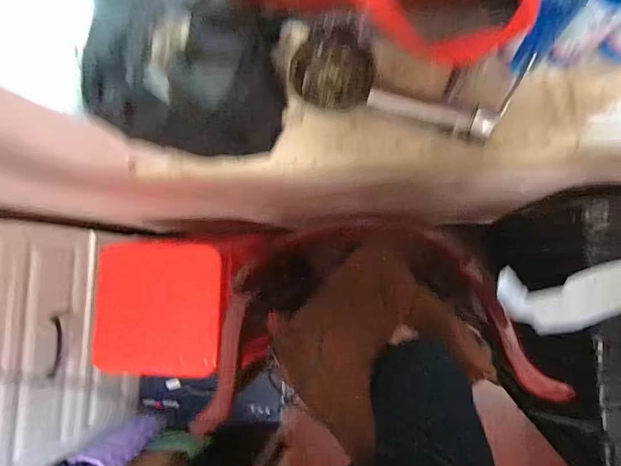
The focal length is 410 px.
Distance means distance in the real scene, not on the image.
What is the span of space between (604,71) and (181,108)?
1.446 feet

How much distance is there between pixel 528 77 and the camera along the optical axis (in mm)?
430

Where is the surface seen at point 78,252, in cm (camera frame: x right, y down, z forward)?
(-57.3, 4.6, 108.7)

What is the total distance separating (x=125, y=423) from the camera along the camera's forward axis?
121.5 centimetres

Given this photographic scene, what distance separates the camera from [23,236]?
3.090 feet

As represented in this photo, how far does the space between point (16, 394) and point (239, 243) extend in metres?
0.543

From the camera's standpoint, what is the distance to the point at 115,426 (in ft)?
3.895

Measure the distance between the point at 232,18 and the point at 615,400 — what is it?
2.379 ft

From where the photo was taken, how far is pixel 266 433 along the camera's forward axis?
1.302 metres

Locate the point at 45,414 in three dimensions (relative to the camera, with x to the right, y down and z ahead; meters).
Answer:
(-0.590, 0.407, 0.993)

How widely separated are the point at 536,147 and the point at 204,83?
35.3 cm

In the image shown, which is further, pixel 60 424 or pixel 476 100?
pixel 60 424

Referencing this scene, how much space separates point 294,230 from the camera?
101.3 cm

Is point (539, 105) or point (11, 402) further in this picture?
point (11, 402)

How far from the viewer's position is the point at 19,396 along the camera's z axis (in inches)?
36.49

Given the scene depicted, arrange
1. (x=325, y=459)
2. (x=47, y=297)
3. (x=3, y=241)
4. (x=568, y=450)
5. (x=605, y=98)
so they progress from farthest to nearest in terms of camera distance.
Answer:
(x=325, y=459), (x=47, y=297), (x=3, y=241), (x=568, y=450), (x=605, y=98)

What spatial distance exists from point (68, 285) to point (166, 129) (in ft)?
2.871

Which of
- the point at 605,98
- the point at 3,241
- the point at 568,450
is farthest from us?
the point at 3,241

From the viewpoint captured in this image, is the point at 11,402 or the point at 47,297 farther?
the point at 47,297

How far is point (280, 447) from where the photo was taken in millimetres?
1315

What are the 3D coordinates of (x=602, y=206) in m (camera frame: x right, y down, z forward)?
(0.467, -0.043, 0.603)

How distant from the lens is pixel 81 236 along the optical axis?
3.582 feet

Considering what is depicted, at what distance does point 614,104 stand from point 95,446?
4.347ft
